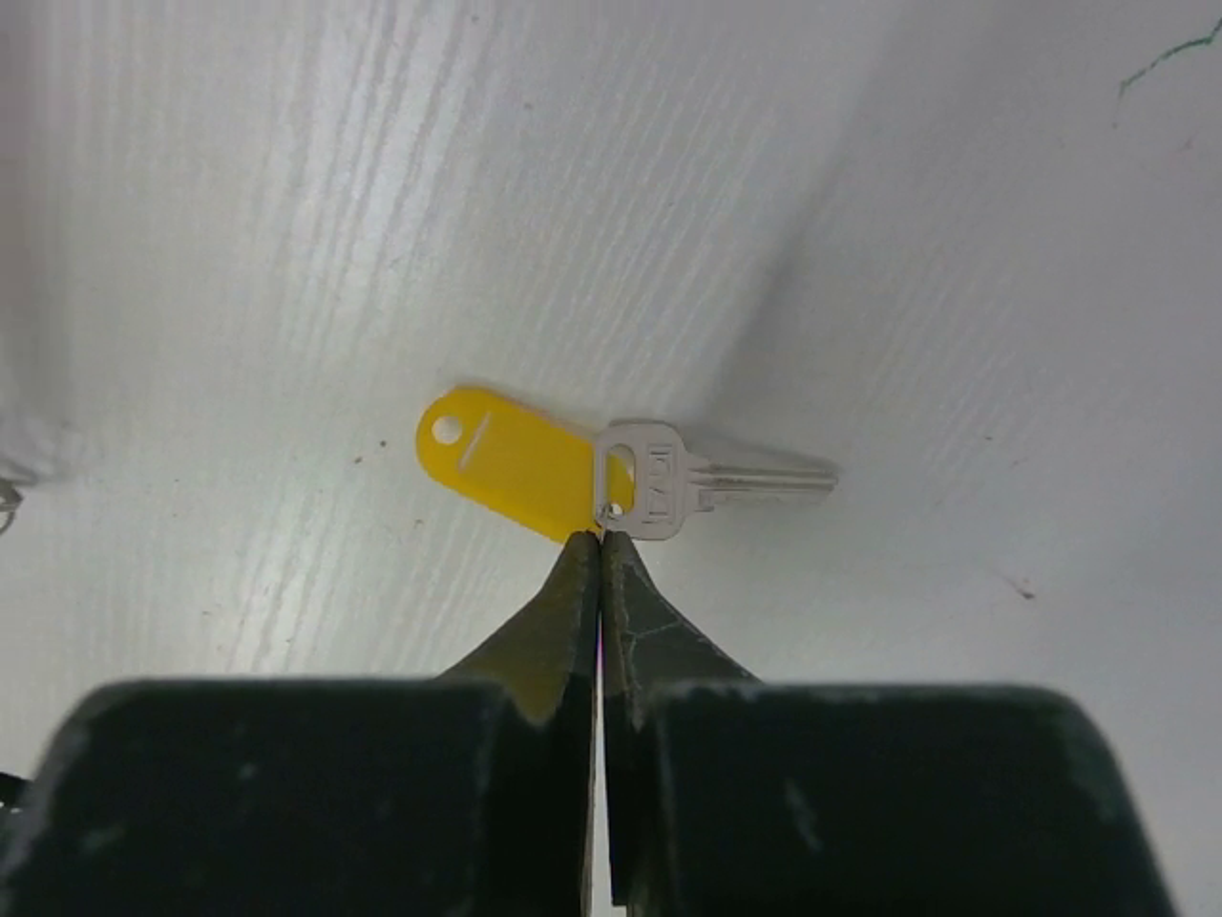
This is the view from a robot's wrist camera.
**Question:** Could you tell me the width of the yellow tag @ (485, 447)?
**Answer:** 24 mm.

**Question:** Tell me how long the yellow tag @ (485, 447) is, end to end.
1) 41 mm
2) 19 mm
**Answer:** 1

